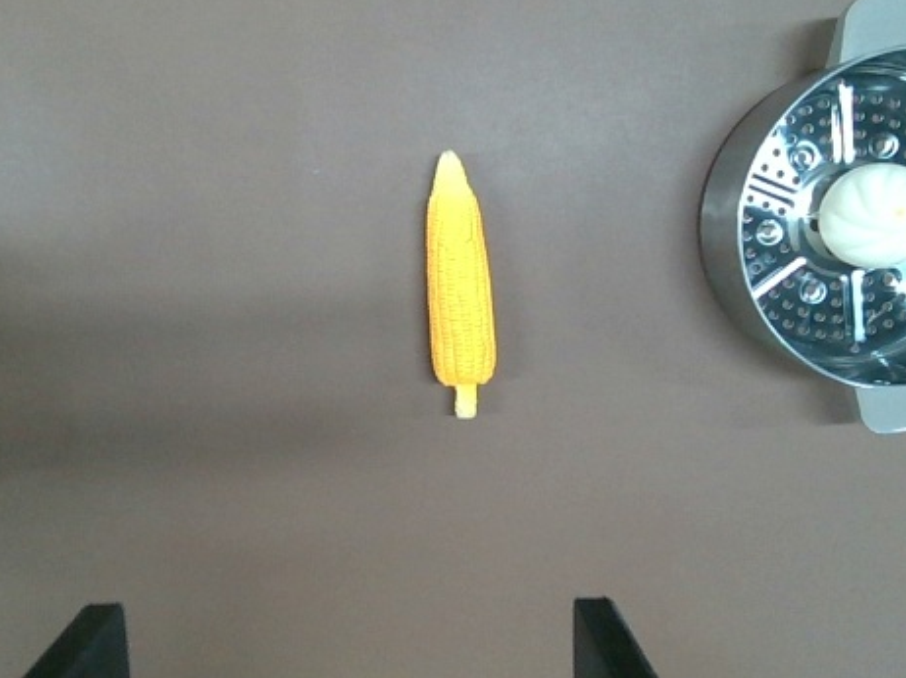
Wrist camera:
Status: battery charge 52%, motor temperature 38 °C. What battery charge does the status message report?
52%

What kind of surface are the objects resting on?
A plain grey-brown surface

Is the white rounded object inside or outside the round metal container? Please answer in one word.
Inside

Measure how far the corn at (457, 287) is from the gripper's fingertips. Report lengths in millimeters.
approximately 426 mm

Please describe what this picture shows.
The picture shows a yellow ear of corn lying on a plain grey-brown surface, with a round metal steamer basket holding a white rounded object at the right edge and two dark gripper fingers at the bottom.

